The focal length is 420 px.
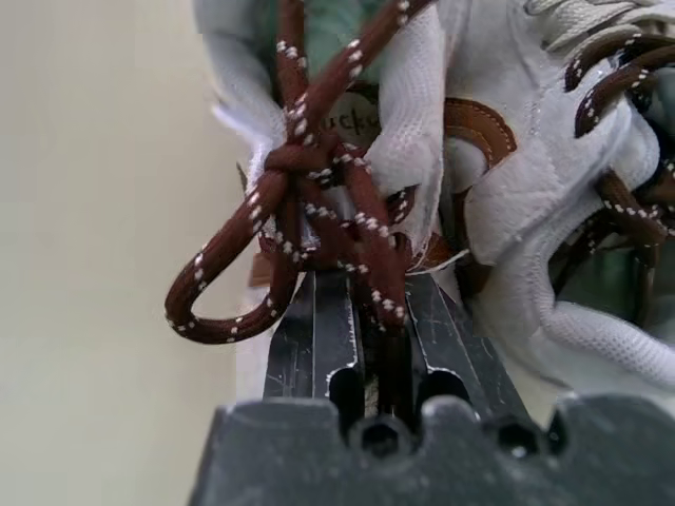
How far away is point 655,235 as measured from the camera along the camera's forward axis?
0.293ft

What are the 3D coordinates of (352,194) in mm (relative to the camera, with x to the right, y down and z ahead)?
(4, -10, 72)

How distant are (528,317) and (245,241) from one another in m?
0.07

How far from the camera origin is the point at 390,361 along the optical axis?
0.07m

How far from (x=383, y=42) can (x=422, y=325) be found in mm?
50

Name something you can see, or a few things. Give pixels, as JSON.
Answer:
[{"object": "brown laces", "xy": [315, 211]}]

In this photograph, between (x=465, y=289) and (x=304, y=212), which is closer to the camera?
(x=304, y=212)

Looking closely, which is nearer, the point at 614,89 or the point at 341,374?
the point at 341,374

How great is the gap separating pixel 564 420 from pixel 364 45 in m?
0.06

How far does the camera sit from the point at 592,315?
0.09 metres

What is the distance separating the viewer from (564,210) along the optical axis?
9.1cm

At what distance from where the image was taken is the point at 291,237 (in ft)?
0.25

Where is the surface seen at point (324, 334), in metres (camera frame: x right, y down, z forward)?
(-0.001, 0.013, 0.066)

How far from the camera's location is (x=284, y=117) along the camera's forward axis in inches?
2.95

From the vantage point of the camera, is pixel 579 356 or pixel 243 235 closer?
pixel 243 235

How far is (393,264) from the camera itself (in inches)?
2.79

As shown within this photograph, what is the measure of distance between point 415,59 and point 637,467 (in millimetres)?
75

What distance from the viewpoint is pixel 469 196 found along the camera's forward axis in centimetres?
10.0
